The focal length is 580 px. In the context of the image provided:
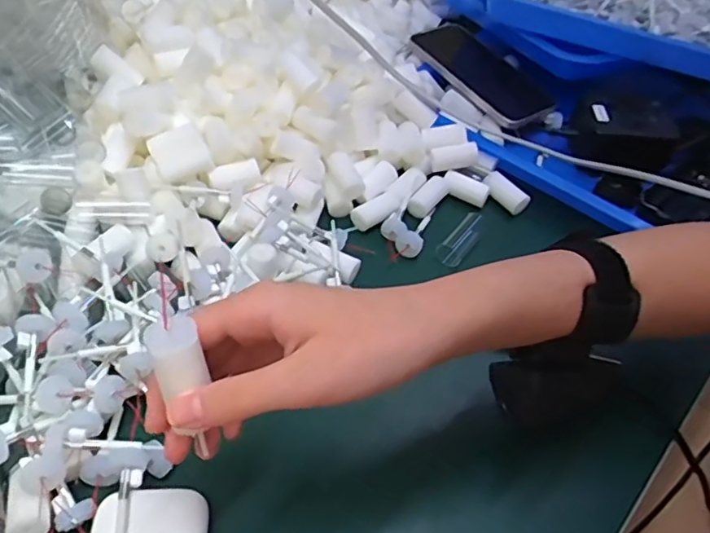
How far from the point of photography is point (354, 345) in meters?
0.238

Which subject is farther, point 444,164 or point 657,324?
point 444,164

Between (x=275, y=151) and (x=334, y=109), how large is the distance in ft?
0.203

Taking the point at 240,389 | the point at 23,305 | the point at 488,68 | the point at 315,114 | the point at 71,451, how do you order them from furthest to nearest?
the point at 488,68 → the point at 315,114 → the point at 23,305 → the point at 71,451 → the point at 240,389

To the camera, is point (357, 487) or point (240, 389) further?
point (357, 487)

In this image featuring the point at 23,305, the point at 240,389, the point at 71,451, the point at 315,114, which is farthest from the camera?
the point at 315,114

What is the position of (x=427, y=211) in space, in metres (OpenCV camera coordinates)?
(0.063, -0.047, 0.501)

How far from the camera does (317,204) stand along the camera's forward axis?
0.469m

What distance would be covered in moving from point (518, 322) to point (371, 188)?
0.256m

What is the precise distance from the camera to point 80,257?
15.48 inches

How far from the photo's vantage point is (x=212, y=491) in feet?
1.069

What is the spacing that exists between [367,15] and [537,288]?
470 mm

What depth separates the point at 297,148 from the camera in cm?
48.9

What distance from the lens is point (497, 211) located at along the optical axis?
516 mm

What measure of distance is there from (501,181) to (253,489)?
337 mm

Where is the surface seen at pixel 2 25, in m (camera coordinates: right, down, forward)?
(-0.302, -0.206, 0.501)

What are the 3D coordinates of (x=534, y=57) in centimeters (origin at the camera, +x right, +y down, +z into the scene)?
(18.8, -21.9, 61.3)

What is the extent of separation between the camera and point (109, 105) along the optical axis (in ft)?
1.514

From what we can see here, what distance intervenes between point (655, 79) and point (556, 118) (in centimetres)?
13.8

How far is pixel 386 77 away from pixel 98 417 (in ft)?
1.195

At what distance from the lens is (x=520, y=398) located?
0.316 meters

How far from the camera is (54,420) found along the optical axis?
32.4 centimetres

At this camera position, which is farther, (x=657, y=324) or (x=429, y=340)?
(x=657, y=324)
